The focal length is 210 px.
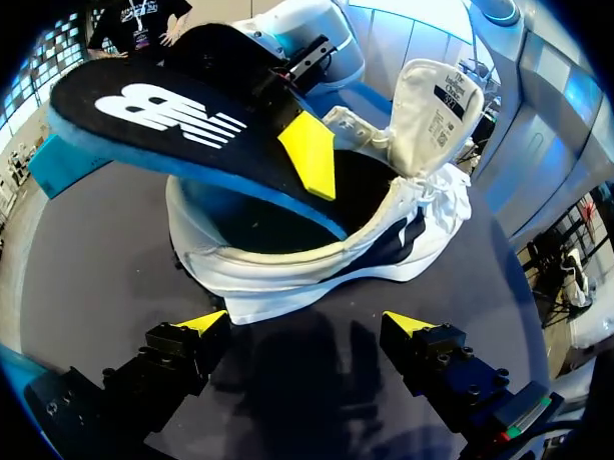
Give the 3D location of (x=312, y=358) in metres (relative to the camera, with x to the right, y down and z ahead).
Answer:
(0.004, 0.102, 0.146)

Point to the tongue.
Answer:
(429, 115)

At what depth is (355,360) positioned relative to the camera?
0.15 meters

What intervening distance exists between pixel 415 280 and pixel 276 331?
0.14m

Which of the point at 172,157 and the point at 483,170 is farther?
the point at 483,170

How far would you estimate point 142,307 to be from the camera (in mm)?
152

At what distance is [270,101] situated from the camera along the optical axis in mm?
114

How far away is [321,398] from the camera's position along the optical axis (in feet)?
0.42

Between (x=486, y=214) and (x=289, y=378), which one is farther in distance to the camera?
(x=486, y=214)

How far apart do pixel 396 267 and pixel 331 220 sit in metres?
0.11

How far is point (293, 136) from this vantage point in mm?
94

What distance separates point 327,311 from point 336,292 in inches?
0.75

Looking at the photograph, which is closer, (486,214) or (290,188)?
(290,188)

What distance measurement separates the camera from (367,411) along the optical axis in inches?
4.71

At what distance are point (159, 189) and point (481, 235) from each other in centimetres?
45.1

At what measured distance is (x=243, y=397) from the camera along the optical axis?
123 millimetres

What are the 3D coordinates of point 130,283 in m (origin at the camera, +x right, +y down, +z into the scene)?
(-0.189, 0.056, 0.163)

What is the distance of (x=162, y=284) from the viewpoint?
0.17 m
